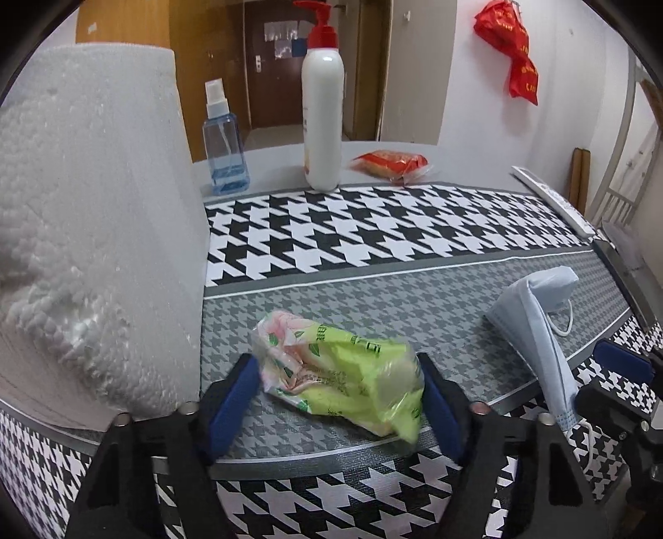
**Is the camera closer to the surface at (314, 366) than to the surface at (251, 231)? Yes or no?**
yes

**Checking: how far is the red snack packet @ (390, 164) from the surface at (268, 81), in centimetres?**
around 355.5 centimeters

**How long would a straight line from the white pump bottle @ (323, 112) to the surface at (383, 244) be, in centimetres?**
around 12.7 centimeters

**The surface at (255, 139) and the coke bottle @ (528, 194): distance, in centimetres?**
not in view

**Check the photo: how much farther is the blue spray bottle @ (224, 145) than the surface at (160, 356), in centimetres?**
around 13.3 centimeters

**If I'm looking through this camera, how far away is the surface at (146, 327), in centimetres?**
around 7.4 centimeters

